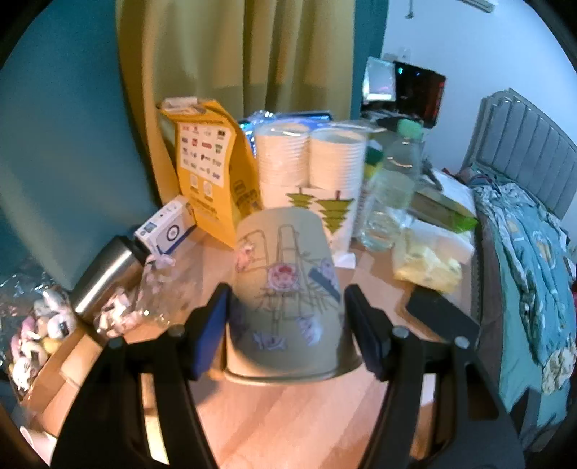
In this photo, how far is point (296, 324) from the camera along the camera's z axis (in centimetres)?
8.7

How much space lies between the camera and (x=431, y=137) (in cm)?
174.0

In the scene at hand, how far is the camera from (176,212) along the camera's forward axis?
0.356 meters

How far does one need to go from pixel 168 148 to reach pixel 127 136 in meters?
0.080

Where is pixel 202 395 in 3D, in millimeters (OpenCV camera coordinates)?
(-95, 183, 190)

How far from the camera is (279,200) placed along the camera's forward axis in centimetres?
21.7

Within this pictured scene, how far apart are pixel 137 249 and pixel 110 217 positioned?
0.075 meters

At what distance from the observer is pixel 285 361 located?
0.080m

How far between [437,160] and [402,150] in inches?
90.16

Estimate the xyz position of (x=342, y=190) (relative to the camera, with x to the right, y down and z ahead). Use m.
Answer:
(0.053, -0.042, 0.202)

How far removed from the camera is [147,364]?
6.1cm

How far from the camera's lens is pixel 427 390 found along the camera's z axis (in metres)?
0.185

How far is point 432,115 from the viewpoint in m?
1.353

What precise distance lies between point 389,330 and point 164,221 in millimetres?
367

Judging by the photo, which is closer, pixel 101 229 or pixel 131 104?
pixel 131 104

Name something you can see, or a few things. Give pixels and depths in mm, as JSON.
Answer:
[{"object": "printed paper cup", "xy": [287, 289], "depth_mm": 96}]

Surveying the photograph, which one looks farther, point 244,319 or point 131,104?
point 131,104

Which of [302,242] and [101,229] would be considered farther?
[101,229]
